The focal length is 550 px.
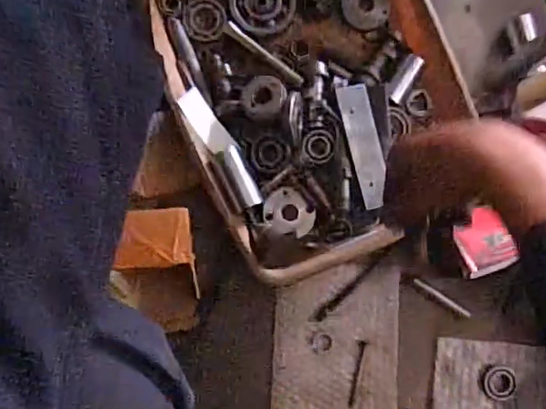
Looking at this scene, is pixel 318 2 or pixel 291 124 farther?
pixel 318 2

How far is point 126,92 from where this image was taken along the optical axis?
0.582 m

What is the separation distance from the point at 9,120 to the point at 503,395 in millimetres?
570

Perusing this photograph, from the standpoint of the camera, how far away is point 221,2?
60.1 centimetres

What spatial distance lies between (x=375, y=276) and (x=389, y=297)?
2.7 centimetres

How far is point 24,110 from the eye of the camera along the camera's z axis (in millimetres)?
541

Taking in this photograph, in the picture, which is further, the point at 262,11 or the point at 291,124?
the point at 262,11

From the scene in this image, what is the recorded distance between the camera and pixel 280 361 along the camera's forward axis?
57.0 cm

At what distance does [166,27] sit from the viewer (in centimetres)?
59.4

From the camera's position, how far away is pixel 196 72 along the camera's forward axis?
23.20 inches

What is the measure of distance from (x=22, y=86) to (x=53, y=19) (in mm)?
70

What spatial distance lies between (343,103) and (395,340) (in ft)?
0.839

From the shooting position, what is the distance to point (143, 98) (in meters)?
0.587

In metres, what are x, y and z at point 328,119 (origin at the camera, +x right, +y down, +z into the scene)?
(0.059, -0.087, 0.574)

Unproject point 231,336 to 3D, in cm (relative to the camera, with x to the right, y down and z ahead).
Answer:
(-4.3, 13.9, 57.2)

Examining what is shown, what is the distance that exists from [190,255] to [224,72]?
0.199 meters

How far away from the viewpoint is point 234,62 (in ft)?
1.955

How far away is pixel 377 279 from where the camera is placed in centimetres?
58.0

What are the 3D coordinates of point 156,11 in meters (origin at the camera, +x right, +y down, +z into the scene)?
(-0.119, -0.198, 0.589)

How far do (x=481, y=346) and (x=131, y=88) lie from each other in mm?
461
